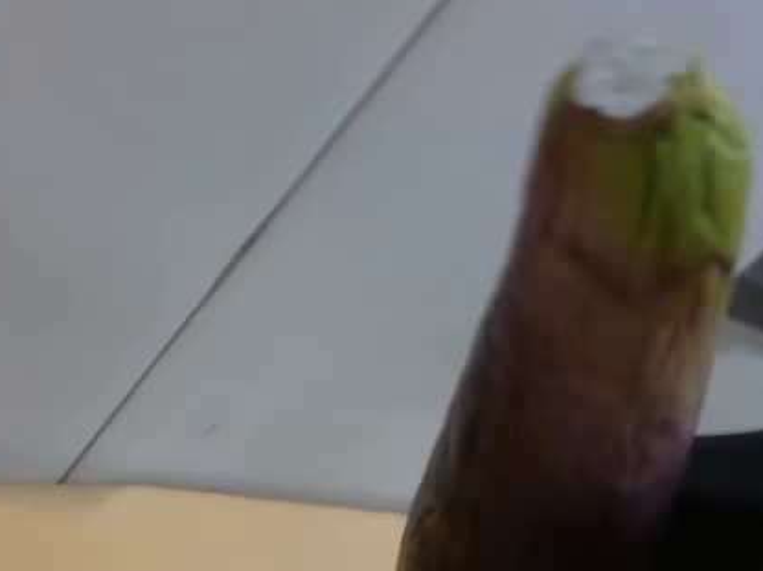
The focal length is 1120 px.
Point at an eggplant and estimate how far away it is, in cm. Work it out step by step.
Pixel: (574, 377)
Edges: (487, 311), (707, 384)
Span in pixels = sqrt((707 - 487)^2 + (384 - 311)^2) = 232 px
Real span ≈ 3.3 cm
Distance = focal length * real span / span in pixels = 1120 * 3.3 / 232 = 15.9 cm
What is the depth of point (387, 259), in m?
0.630
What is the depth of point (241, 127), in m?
0.511
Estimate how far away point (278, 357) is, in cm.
66.2
